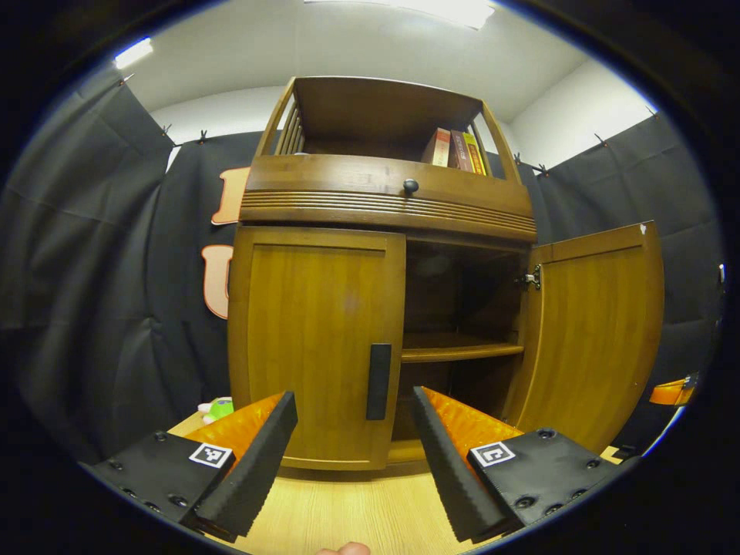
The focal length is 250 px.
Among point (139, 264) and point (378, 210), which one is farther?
point (139, 264)

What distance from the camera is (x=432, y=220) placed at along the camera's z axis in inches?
16.14

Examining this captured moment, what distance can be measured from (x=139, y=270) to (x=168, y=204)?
1.179 feet

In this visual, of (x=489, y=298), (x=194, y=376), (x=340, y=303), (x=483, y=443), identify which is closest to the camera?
(x=483, y=443)

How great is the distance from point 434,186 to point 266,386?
0.499 metres

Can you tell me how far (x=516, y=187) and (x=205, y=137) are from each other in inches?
56.86

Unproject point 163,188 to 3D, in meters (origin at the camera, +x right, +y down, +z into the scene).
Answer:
(-0.938, -0.479, 0.768)

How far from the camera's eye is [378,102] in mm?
624

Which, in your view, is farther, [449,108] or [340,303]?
[449,108]

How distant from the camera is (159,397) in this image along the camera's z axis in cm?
62.2

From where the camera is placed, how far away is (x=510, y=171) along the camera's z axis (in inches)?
18.81

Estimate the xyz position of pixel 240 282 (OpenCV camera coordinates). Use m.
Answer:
(-0.206, 0.009, 0.353)

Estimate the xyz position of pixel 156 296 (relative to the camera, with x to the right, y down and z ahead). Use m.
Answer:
(-0.862, 0.085, 0.719)

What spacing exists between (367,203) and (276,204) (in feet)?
0.505

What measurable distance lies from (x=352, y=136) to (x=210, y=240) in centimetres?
74.8

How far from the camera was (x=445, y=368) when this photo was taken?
0.765 meters

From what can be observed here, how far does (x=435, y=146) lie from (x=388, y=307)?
21.72 inches

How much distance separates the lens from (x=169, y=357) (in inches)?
28.67

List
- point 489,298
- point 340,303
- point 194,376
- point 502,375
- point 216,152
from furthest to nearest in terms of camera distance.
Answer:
point 216,152, point 194,376, point 489,298, point 502,375, point 340,303

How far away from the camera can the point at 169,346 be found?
0.737 meters

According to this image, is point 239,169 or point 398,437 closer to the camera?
point 398,437

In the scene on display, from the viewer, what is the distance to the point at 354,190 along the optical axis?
40.0 cm

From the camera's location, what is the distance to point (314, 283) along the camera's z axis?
377mm
